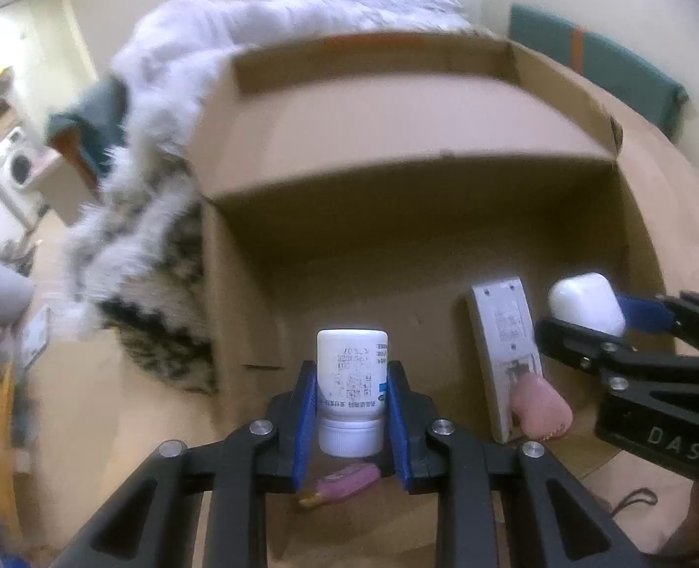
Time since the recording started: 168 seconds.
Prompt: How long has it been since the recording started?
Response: It has been 168 seconds since the recording started.

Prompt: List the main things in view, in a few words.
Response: Cardboard box, white bottle, white power strip-like object, pink items, white fluffy fabric, black robot grippers.

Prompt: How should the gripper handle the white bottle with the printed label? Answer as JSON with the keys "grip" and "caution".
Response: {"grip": "hold it by its sides with gentle, even pressure", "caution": "avoid squeezing hard or twisting the cap"}

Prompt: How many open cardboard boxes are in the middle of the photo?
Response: There is one open cardboard box.

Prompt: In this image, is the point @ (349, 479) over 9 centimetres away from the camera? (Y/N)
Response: Y

